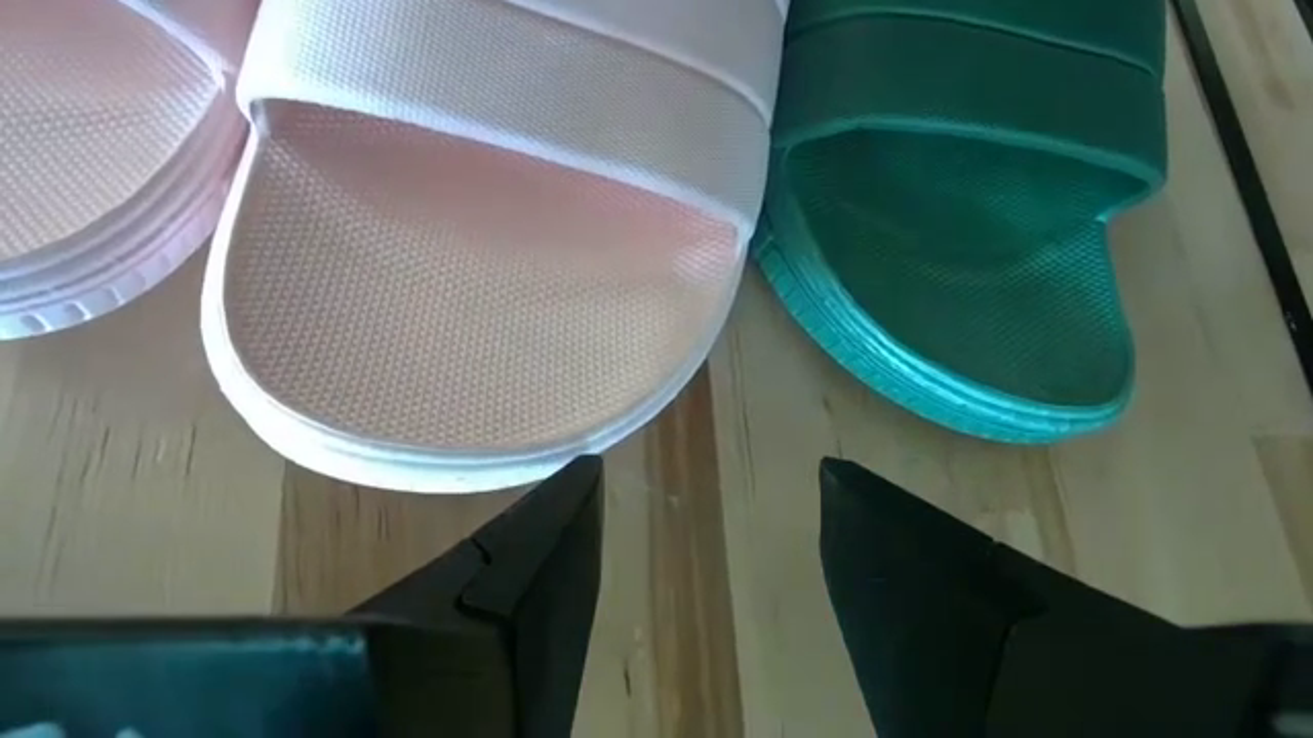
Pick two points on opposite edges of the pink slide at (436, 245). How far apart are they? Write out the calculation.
Real size ≈ 9.6 cm
Endpoints: (214, 245), (745, 245)
Size in pixels = 745 - 214 = 531 px
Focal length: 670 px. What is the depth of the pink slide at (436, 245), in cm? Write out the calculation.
Distance from the camera = focal length · real size / size in pixels = 670 · 9.6 / 531 = 12.1 cm
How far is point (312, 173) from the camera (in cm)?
11.9
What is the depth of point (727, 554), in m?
0.147
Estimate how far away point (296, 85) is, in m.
0.102
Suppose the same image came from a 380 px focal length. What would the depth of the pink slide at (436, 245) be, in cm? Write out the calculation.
Distance from the camera = focal length · real size / size in pixels = 380 · 9.6 / 531 = 6.9 cm
